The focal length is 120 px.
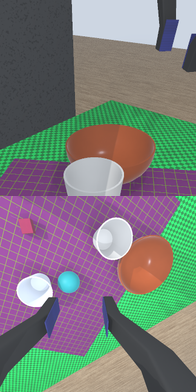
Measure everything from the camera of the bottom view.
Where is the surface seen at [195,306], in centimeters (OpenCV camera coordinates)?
(121.8, 15.1, 159.6)

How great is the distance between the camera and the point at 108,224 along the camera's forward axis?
30.8 cm

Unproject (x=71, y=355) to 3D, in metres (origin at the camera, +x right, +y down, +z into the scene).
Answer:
(-0.124, 0.279, 0.539)

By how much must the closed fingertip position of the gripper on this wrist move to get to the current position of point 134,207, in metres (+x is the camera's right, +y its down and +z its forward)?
(0.120, -0.259, 0.246)

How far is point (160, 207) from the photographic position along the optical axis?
1.236 ft

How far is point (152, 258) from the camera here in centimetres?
42.6

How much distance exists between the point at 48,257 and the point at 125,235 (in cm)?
22.3

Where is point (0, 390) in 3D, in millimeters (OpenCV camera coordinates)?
(-442, 435, 515)

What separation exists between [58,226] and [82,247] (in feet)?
0.283

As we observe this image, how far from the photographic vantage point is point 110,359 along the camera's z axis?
5.265 feet

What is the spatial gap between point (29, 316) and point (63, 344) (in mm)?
191

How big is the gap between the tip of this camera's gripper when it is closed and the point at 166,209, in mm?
443

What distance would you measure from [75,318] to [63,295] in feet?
0.360

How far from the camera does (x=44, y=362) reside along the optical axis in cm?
51.5

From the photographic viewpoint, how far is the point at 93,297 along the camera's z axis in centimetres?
44.5

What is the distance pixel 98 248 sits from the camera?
0.284m

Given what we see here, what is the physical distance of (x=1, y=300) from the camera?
0.360 meters

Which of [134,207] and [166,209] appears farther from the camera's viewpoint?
[166,209]

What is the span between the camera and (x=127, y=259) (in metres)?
0.415

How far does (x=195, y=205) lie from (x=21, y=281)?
22.56 inches

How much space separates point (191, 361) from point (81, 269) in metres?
2.740
